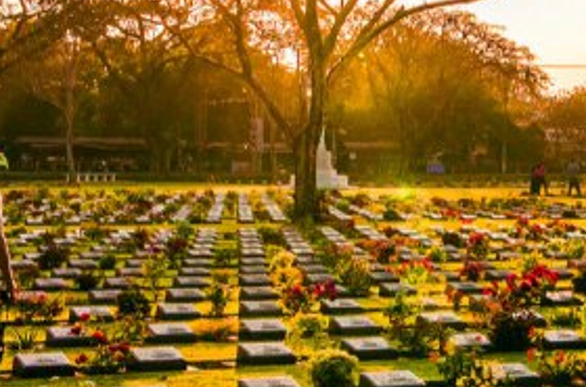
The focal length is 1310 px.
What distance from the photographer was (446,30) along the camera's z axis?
239ft

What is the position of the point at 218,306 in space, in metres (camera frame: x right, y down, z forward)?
(-0.86, 1.32, 15.61)

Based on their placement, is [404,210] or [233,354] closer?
[233,354]

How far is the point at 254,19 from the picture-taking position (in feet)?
189

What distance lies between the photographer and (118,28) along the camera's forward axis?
61331 mm

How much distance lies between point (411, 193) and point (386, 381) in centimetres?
3660

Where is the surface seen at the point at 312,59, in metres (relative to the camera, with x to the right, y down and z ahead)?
(0.47, -3.19, 31.13)

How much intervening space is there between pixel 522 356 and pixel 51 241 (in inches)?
459

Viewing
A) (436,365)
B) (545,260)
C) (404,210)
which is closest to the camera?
(436,365)

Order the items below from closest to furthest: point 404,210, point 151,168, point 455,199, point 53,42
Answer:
point 404,210
point 455,199
point 53,42
point 151,168

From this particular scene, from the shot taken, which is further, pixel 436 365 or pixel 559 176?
pixel 559 176

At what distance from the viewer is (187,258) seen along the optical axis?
846 inches

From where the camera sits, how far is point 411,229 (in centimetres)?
2835

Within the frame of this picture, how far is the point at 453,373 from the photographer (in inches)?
447

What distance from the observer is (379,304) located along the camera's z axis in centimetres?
1697

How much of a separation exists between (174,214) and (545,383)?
2287cm

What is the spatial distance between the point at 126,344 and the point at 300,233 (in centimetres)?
1551

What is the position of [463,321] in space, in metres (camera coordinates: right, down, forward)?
(1.91, 1.42, 14.72)

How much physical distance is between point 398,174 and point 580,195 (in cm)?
2354

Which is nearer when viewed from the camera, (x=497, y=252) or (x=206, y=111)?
(x=497, y=252)

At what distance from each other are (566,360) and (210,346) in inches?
151

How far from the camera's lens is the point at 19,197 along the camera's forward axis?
121 ft

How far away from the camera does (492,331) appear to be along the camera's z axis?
1364 centimetres
